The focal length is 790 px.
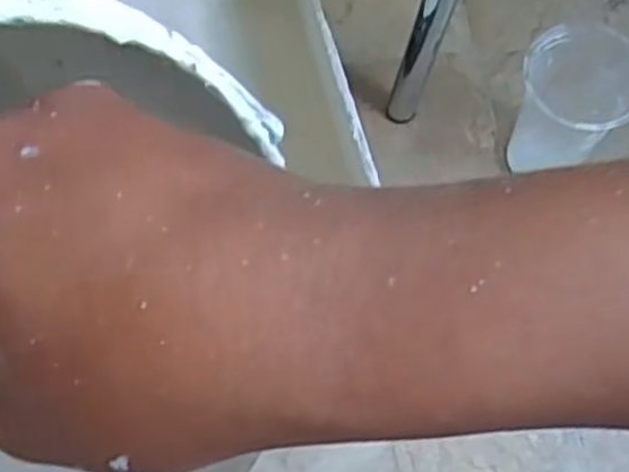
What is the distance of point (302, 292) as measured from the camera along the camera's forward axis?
0.14 meters

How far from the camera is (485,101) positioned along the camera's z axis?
2.253 feet

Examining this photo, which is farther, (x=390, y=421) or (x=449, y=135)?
(x=449, y=135)

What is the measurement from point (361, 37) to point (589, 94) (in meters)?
0.22

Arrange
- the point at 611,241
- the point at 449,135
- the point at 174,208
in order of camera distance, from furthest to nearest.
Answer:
the point at 449,135, the point at 174,208, the point at 611,241

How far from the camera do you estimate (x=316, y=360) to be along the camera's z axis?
5.38 inches

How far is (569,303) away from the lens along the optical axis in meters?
0.13

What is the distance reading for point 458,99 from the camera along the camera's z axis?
0.69m

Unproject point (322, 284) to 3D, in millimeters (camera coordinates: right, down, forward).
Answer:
(2, 9, 139)

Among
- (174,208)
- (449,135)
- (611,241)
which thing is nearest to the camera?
(611,241)

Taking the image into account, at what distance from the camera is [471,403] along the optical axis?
0.437 feet

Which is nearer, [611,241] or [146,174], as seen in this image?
[611,241]

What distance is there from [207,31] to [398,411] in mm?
593

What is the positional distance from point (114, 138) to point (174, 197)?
0.079ft

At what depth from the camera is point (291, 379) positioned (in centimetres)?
13.8

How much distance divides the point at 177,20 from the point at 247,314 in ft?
1.90

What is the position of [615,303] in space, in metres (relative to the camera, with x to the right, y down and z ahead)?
(0.049, 0.011, 0.129)

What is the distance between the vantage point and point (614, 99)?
1.916ft

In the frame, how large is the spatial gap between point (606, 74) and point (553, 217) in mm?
499

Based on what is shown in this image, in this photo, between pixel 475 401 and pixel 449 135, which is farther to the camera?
pixel 449 135

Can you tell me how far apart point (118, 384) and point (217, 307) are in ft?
0.08

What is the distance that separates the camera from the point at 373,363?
13.5cm

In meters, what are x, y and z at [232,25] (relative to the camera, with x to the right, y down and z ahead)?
(-0.069, -0.177, 0.676)
